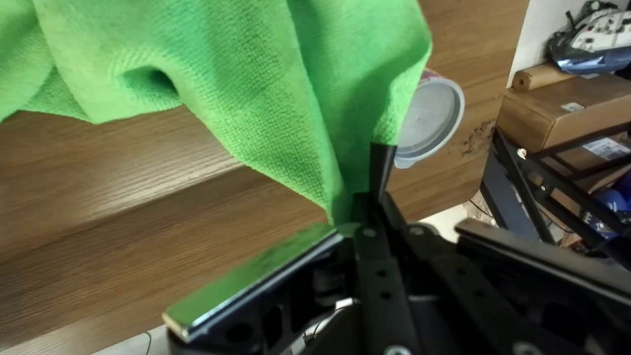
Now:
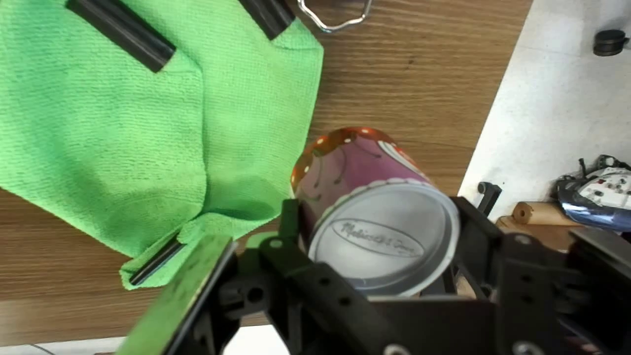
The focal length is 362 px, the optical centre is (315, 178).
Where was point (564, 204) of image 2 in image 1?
[558, 61]
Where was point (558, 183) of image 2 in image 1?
[550, 42]
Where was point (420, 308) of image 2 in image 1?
on the gripper
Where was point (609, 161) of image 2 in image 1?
[594, 6]
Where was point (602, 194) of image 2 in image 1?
[593, 40]
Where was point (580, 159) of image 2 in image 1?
[567, 11]
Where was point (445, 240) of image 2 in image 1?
moved
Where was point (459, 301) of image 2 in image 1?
on the gripper
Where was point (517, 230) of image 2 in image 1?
[518, 99]
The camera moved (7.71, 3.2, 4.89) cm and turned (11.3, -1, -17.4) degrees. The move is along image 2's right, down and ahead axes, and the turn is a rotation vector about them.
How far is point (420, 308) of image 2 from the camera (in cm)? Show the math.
Match in image 1: it moves with the camera, so can't triangulate
Depth by eye ≈ 9.2 cm
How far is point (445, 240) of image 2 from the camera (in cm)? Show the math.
Match in image 1: it moved, so can't triangulate
Depth by eye ≈ 15.8 cm
